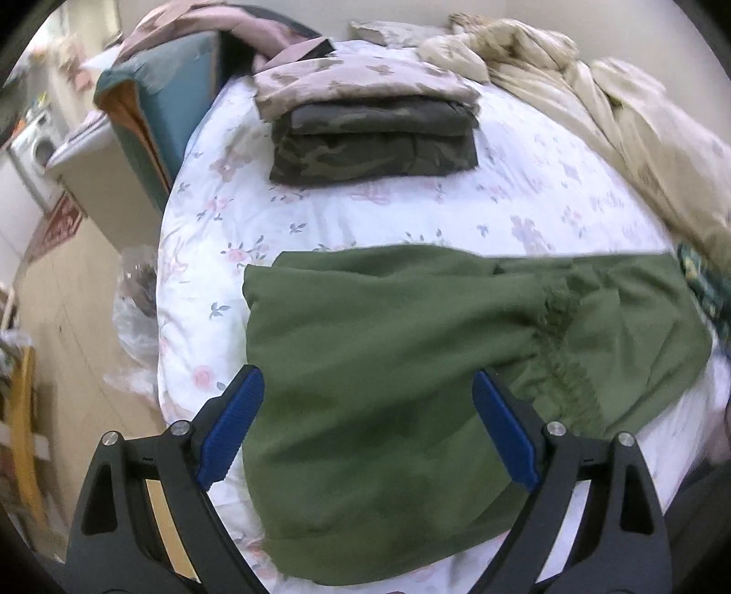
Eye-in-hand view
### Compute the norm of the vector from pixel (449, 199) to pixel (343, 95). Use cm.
19.0

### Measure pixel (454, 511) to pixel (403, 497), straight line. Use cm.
2.9

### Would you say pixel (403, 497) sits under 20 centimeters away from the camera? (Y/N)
Y

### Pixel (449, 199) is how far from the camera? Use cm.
33.5

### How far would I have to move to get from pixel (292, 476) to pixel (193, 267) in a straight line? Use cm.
22.4

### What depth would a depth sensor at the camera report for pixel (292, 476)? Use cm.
12.5

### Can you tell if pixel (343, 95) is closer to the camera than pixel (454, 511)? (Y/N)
N

